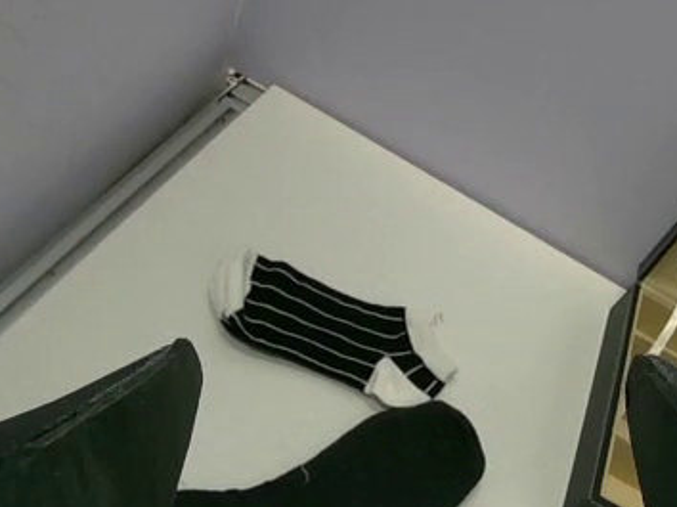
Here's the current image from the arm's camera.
### What's the straight-line gap from fingertip to the sock at (x=381, y=351)? In meters, please. A rough figure will do.
0.43 m

